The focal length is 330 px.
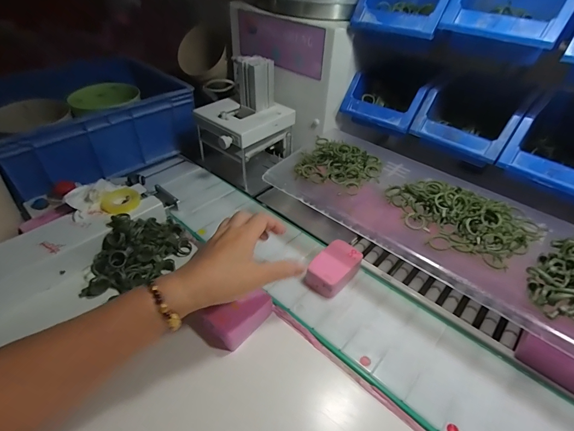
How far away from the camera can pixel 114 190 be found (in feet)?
1.604

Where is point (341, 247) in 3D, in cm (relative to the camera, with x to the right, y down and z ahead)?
(7.2, 4.2, 43.9)

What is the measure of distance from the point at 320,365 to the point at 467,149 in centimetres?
40.4

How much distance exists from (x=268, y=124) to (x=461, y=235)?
33.7 cm

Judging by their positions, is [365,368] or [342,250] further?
[342,250]

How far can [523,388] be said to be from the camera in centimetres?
33.5

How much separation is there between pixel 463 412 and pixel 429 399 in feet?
0.102

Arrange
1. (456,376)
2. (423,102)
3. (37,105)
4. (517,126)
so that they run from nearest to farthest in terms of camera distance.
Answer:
(456,376) < (517,126) < (423,102) < (37,105)

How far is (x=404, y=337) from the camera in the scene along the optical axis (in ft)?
1.235

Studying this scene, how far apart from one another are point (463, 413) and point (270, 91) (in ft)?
1.701

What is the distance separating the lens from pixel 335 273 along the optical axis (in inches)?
16.08

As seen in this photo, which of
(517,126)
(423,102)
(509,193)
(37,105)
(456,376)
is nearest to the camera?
(456,376)

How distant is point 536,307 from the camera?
0.303m

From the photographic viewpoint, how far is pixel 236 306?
371mm

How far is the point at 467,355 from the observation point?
36.2 centimetres

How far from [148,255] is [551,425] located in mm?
472

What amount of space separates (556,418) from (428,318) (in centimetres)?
13.8

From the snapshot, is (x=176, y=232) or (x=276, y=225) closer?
(x=276, y=225)

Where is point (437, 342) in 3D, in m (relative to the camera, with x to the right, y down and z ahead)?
(0.169, 0.143, 0.372)

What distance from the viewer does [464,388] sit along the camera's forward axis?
335 millimetres

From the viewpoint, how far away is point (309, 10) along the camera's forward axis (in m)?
0.561

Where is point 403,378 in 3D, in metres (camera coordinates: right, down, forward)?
(0.121, 0.169, 0.343)

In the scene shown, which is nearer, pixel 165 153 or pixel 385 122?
pixel 385 122
